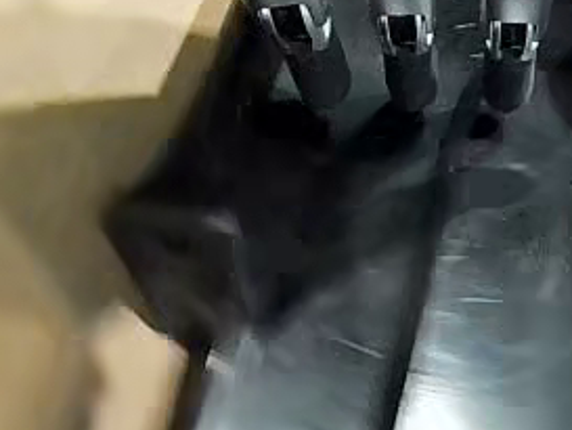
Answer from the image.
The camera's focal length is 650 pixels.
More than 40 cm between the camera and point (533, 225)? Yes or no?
No

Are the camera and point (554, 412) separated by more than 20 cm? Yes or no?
No

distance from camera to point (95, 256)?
11.4 cm

